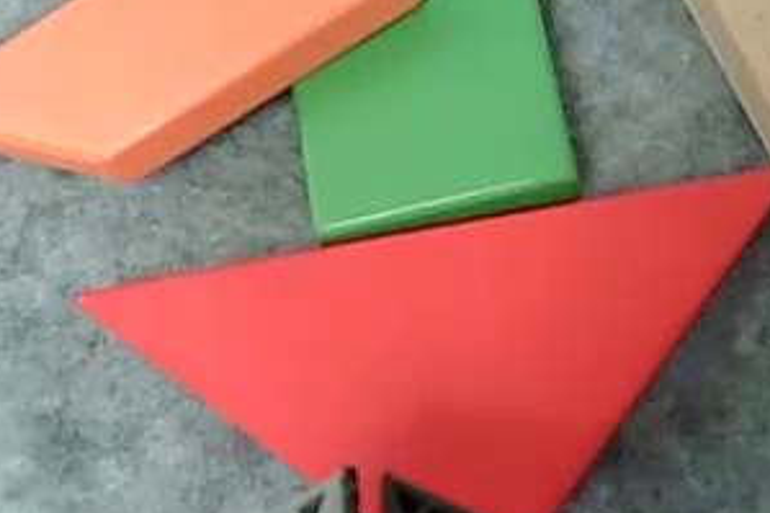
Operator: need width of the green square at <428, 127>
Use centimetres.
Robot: 3.6 cm
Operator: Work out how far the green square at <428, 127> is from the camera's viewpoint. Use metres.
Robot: 0.160 m
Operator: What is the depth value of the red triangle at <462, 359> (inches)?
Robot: 5.9 in
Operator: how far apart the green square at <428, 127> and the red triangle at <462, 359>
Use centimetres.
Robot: 3.4 cm
